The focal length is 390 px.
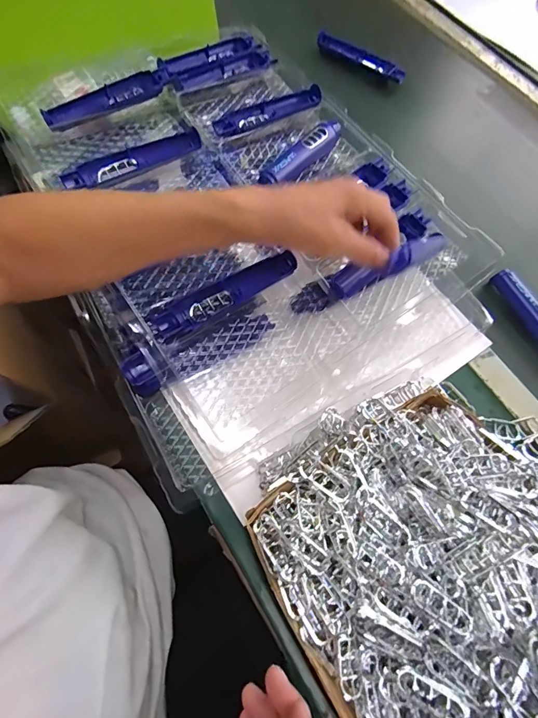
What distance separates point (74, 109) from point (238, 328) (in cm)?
34.8

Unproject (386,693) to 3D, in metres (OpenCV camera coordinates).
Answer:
(0.095, 0.271, 0.313)

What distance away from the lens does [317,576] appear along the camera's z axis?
1.122 feet

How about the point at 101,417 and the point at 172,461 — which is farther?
the point at 101,417

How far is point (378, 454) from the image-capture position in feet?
1.25

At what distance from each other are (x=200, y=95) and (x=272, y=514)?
22.18 inches

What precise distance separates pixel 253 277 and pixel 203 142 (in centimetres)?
20.4

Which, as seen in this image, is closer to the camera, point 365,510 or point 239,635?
point 365,510

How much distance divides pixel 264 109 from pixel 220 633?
667mm

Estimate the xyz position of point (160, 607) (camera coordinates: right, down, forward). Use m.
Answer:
(-0.120, 0.275, 0.427)

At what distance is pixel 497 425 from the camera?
1.435ft

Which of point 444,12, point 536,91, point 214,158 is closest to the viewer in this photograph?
point 214,158

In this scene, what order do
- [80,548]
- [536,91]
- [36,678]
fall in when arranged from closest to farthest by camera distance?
[36,678] < [80,548] < [536,91]

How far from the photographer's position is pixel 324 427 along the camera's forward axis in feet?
1.31

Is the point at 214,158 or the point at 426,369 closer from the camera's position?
the point at 426,369

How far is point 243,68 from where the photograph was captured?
1.898ft

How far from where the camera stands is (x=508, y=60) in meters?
0.72

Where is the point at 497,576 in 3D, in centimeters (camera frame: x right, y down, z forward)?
(19.5, 18.5, 32.8)

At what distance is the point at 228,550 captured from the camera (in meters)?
0.39

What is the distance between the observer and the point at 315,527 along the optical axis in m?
0.35

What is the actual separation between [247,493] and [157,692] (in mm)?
209

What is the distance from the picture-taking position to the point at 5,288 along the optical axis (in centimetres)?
32.2

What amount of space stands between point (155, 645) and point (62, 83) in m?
0.73
